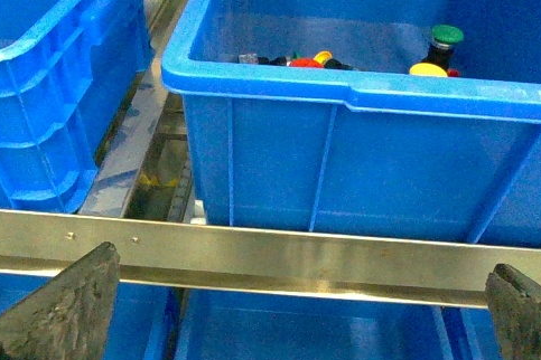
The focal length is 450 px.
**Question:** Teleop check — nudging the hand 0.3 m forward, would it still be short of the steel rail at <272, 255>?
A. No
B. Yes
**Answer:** A

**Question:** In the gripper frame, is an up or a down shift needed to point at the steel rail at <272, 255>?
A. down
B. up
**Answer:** A

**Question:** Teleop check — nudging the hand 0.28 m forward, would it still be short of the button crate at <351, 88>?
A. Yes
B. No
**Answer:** B

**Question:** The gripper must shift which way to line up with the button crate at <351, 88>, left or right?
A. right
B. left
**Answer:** A

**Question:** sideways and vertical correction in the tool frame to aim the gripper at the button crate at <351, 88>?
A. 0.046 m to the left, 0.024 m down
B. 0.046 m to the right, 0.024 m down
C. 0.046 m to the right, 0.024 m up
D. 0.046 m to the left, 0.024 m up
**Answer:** B

